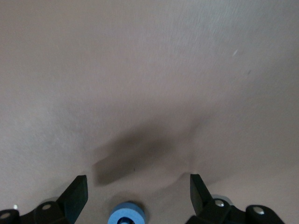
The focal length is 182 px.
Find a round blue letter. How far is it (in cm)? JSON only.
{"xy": [127, 215], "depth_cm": 15.6}
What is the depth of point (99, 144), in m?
0.153
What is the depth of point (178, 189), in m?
0.158
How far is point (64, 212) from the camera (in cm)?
11.2
